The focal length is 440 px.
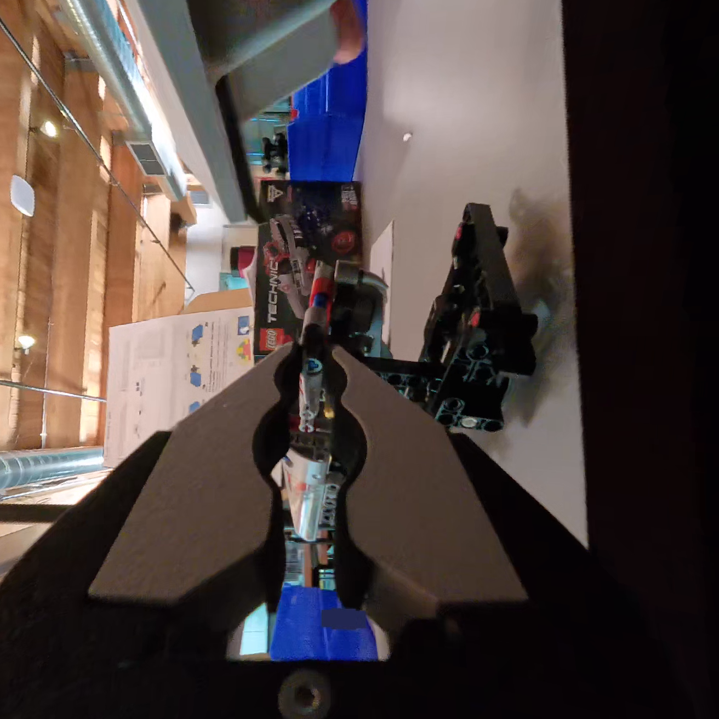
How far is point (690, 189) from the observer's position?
5.12 inches

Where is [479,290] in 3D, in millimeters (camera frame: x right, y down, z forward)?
(37, -21, 149)

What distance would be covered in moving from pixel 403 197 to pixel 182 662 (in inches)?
14.07

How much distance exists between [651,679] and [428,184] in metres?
0.279

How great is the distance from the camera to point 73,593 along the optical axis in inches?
2.26

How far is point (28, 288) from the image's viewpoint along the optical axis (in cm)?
394.4

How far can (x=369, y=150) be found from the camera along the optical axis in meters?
0.558

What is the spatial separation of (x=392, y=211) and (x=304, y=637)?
1.334 ft

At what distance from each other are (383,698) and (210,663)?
0.069 feet

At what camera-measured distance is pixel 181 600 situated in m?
0.058

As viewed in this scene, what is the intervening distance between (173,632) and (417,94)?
35.9cm

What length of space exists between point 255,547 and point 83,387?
5.139m

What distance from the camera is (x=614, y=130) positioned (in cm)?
14.0

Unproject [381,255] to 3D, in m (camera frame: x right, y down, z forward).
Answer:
(0.017, -0.102, 0.458)

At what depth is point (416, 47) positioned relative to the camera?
1.105ft

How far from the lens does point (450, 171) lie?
0.251 metres

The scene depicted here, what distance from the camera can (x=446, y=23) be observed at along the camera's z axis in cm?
26.8

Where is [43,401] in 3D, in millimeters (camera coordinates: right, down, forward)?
(-3219, 434, 4077)
